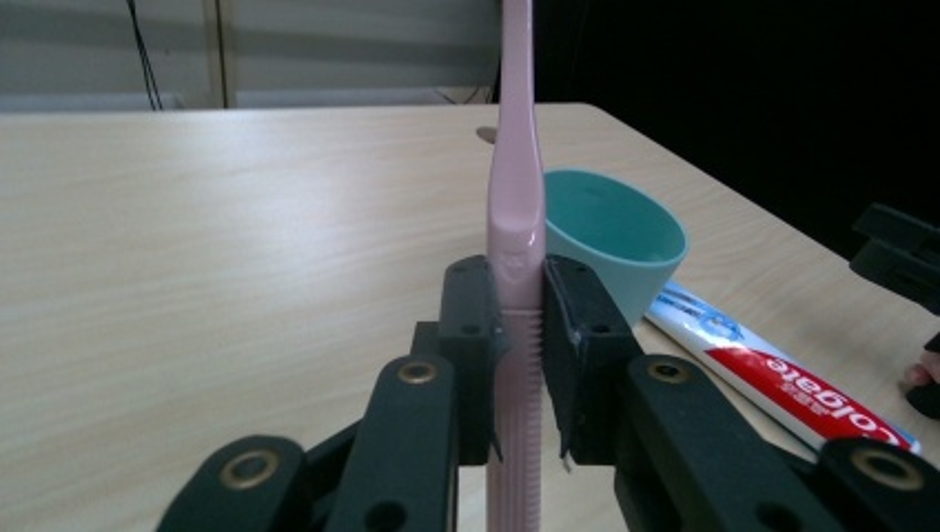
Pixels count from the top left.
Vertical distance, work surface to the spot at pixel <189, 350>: 0 cm
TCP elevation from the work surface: 14 cm
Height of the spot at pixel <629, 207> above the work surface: 9 cm
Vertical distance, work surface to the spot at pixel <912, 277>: 9 cm
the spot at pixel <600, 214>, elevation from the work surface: 8 cm
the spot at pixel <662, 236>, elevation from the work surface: 9 cm
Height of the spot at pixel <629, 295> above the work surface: 8 cm
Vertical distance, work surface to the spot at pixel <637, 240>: 8 cm
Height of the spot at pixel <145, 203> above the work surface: 0 cm
